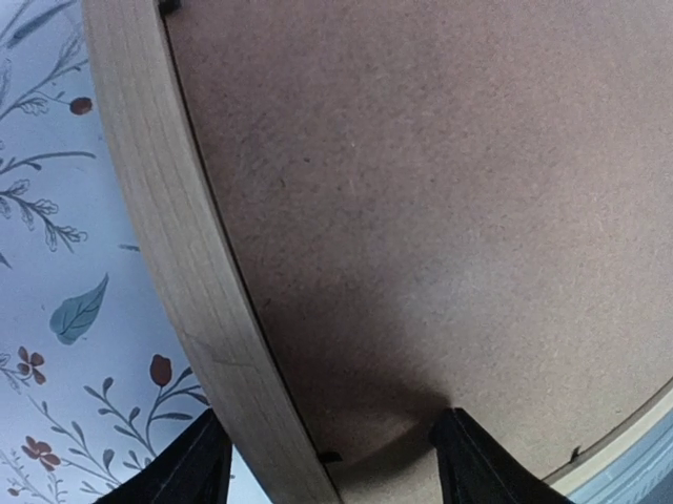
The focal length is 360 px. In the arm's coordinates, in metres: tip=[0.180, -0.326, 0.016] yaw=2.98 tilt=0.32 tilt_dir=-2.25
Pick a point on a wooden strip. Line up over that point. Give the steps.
Wooden strip: pixel (174, 214)
Spot straight below the gripper: (334, 428)
Error right in the image ≈ -0.034 m
Error up in the image ≈ 0.062 m
Image right, in the arm's axes = (cos(yaw), sin(yaw)) = (cos(2.98), sin(2.98)) = (-0.987, 0.161)
Image up, in the arm's axes = (-sin(yaw), cos(yaw)) = (-0.161, -0.987)
Move = error right × image right + error up × image up = -0.034 × (-0.987, 0.161) + 0.062 × (-0.161, -0.987) = (0.024, -0.067) m
Goal = tip + move = (0.180, -0.326) + (0.024, -0.067) = (0.204, -0.393) m
Length of the move = √(0.024² + (-0.067)²) = 0.071 m
Lined up already (within 0.02 m)? 0.071 ≥ 0.02, so no
